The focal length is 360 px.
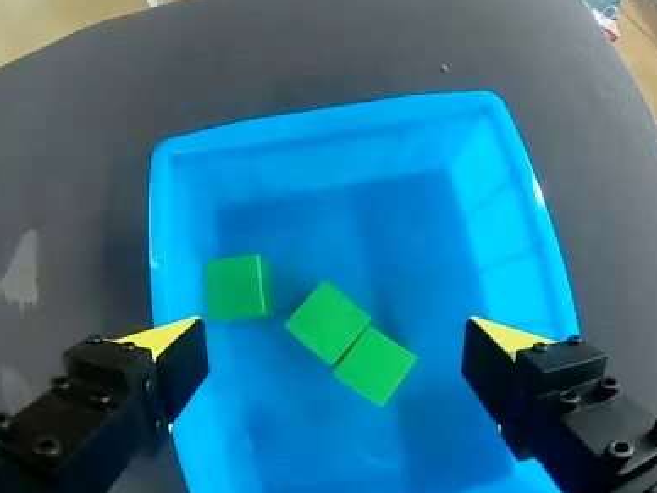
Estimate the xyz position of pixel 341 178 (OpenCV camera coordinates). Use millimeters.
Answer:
(7, -37, 196)

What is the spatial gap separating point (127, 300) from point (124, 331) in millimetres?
20

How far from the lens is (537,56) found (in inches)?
9.22

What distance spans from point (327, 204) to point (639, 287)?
23.9 centimetres

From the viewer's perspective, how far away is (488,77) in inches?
9.07

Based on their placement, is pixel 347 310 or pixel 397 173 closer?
pixel 347 310

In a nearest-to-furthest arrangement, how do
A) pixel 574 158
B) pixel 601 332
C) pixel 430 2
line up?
pixel 601 332 < pixel 574 158 < pixel 430 2

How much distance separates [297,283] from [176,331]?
10.1 cm

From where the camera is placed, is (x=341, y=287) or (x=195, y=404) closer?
(x=195, y=404)

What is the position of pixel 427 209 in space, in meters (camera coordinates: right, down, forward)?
(0.058, -0.021, 0.204)

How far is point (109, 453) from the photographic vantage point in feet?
0.186

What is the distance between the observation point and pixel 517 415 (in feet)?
0.266

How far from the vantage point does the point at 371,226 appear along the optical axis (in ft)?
0.668

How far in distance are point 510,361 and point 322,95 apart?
0.671 feet

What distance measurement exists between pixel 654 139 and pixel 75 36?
592 mm

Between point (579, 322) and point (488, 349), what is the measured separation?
14.6 centimetres

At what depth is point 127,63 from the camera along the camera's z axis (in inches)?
9.68

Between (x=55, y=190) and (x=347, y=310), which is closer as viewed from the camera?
(x=347, y=310)

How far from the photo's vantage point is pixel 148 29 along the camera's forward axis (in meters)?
0.254

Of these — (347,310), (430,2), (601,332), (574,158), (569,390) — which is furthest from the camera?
(430,2)

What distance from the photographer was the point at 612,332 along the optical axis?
7.35 inches

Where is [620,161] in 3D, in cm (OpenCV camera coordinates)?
(23.5, -6.0, 21.2)

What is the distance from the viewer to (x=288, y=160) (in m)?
0.168
